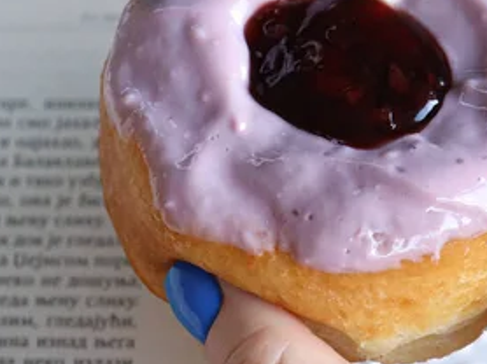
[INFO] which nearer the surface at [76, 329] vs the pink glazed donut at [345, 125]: The pink glazed donut at [345, 125].
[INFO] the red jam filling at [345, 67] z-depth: 33 centimetres.
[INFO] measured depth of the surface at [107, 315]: 39 centimetres.
